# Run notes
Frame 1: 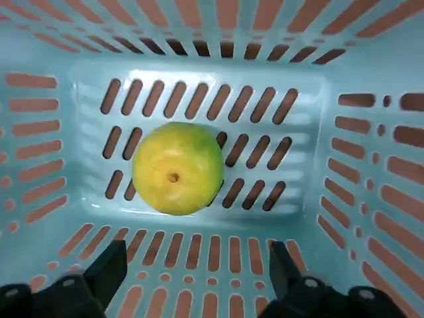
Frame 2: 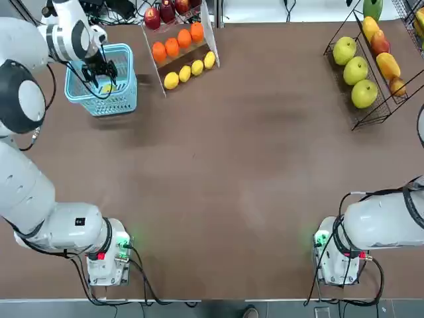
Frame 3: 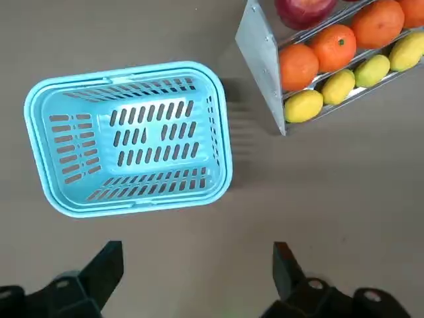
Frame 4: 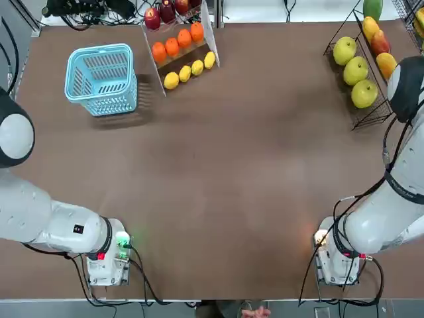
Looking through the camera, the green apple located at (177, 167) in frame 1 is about 20 centimeters away.
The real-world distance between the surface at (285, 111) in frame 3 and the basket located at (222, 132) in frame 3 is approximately 18 centimeters.
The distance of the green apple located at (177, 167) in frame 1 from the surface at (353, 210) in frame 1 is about 14 centimeters.
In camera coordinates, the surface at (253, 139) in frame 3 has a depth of 59 centimeters.
